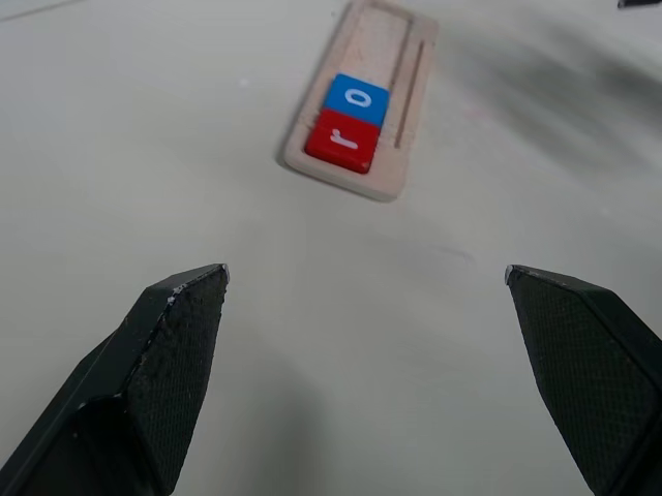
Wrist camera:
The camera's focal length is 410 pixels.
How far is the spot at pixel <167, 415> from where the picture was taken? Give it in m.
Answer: roughly 0.067 m
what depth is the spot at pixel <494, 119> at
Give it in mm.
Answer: roughly 231 mm
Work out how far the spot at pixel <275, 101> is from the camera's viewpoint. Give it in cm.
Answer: roughly 20.2 cm
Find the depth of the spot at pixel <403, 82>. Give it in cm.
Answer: roughly 23.4 cm
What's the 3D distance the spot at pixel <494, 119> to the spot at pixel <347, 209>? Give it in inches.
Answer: roughly 4.5 in
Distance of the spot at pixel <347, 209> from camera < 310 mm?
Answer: yes
